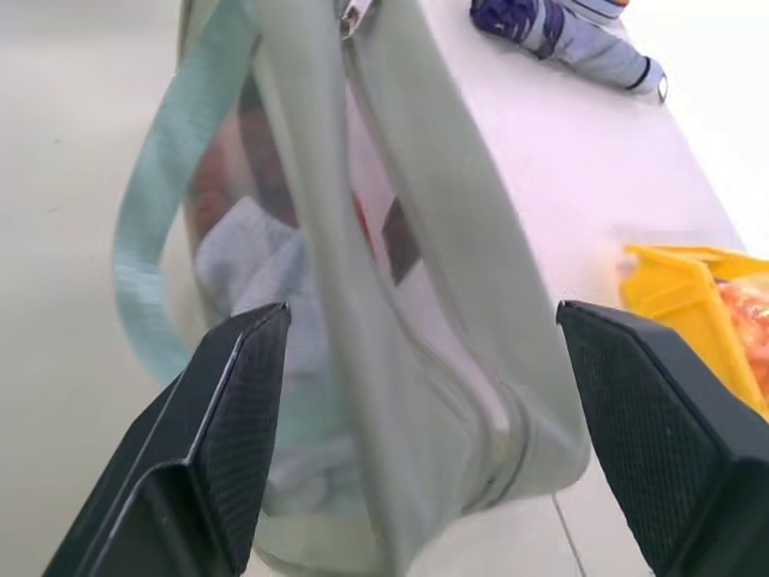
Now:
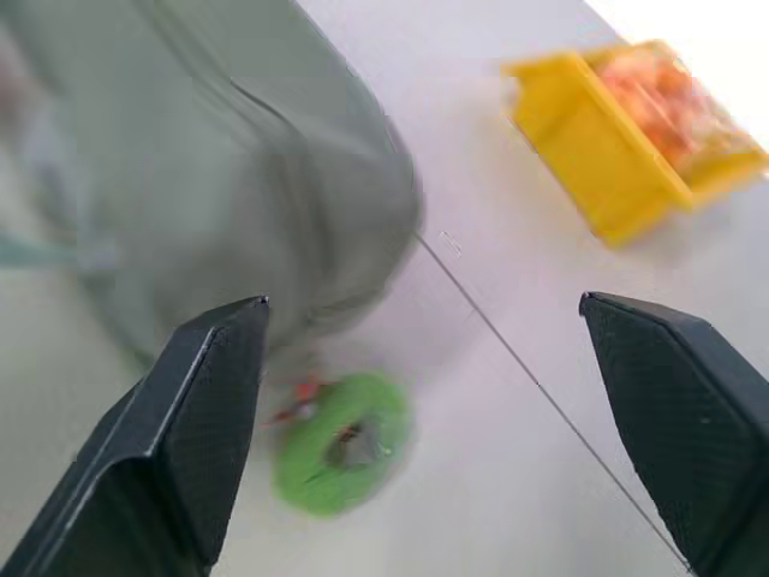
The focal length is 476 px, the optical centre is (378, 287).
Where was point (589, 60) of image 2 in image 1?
[713, 272]
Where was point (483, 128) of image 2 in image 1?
[592, 291]
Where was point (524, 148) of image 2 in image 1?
hidden
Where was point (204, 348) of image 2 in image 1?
on the gripper
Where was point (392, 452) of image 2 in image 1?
out of view
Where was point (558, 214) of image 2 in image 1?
hidden
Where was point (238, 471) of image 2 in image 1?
on the gripper
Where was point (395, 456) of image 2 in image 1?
out of view
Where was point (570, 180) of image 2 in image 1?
hidden
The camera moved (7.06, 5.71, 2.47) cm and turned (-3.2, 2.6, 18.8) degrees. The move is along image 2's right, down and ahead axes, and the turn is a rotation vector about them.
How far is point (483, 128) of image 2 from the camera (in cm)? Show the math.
Match in image 1: (592, 291)
Lens distortion: small
Without the rotation = (592, 291) rotated by (3.2, -2.6, -18.8) degrees = (554, 200)
Parallax in y = 200 - 128 = 72 px
Pixels from centre = 200 - 287 = -87 px
Depth = (focal length * move down - pixels from centre * move ahead) / parallax = (476 * 5.71 - (-87) * 2.47) / 72 = (2717.96 - (-214.89)) / 72 = 2932.85 / 72 = 40.7 cm
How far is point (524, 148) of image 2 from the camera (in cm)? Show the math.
Match in image 1: hidden, so can't triangulate
Estimated depth: about 41.1 cm
